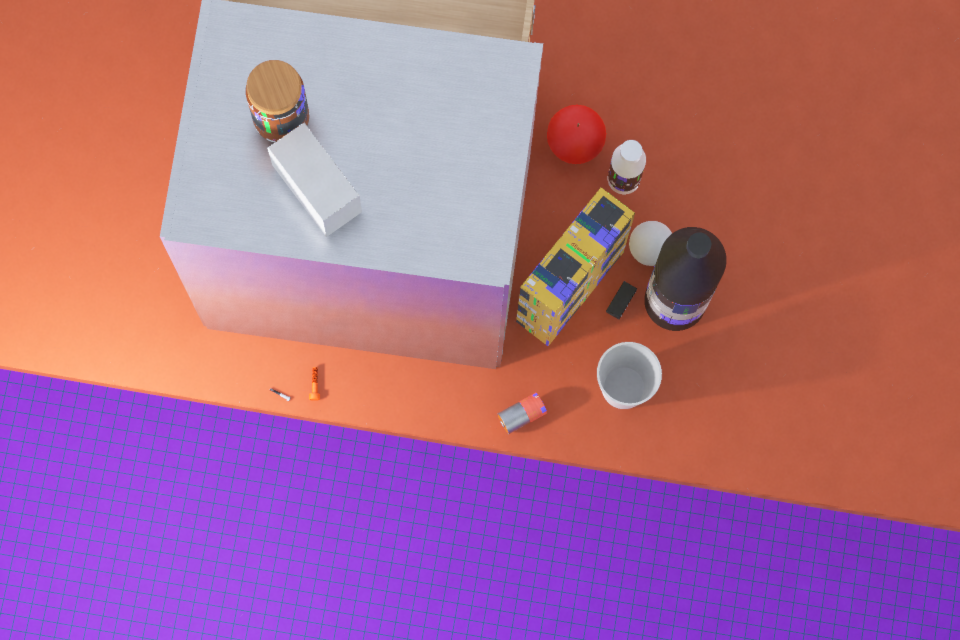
Prompt: Less than 200 cm from the camera: is that where the cup at (628, 374) is? (yes/no)
Response: No.

Prompt: please estimate depth for the battery at (522, 413)
In cm, please.
Response: 305 cm.

Prompt: What's the camera's distance to pixel (769, 468) (cm)?
Response: 307 cm.

Prompt: How far is the bottle at (626, 167) from me, looking through this camera (cm)?
Response: 305 cm.

Prompt: distance camera pixel (324, 447)
In cm, please.
Response: 371 cm.

